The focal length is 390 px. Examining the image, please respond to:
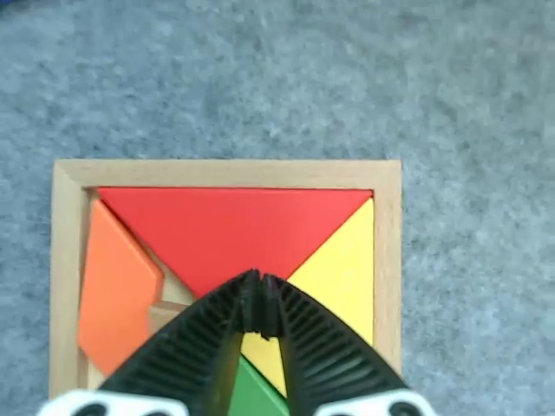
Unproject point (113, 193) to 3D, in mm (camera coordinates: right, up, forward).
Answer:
(-61, 5, 137)

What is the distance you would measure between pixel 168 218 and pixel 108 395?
0.07m

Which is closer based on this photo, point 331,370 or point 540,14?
point 331,370

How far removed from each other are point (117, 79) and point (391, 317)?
13.1cm

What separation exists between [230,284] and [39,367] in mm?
85

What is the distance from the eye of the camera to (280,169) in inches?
5.50

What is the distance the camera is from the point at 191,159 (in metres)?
0.14

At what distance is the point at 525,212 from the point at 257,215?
3.89 inches

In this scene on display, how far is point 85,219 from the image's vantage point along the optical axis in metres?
0.14

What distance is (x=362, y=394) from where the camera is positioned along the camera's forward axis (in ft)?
0.26

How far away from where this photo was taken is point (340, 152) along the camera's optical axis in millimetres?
146

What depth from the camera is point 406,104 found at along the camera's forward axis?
0.15 metres

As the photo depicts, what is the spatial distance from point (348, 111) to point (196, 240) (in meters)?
0.07

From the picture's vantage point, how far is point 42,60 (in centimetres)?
14.6

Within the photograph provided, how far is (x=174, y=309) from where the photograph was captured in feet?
0.44

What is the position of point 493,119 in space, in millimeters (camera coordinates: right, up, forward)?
(77, 33, 146)

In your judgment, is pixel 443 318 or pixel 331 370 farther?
pixel 443 318

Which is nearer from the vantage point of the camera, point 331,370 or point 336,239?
point 331,370

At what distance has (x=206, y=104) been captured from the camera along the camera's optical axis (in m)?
0.15

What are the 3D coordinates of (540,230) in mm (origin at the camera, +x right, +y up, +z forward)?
(94, -8, 145)

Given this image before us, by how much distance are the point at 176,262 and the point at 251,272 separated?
0.096 ft
